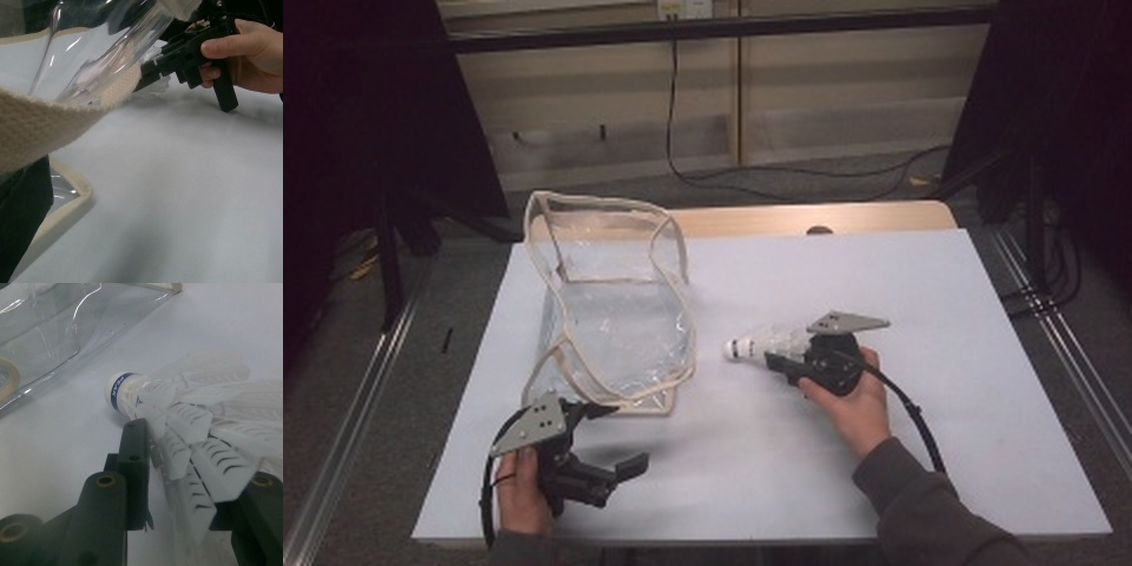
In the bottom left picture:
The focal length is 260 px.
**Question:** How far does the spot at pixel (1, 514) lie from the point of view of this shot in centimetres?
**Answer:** 13.7

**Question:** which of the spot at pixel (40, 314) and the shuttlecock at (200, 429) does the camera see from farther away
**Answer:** spot at pixel (40, 314)

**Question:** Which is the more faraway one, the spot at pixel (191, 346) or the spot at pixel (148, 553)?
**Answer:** spot at pixel (191, 346)

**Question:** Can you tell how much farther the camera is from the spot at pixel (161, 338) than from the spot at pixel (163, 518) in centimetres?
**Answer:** 10.0

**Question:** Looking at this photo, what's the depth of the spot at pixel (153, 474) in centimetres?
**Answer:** 11.2

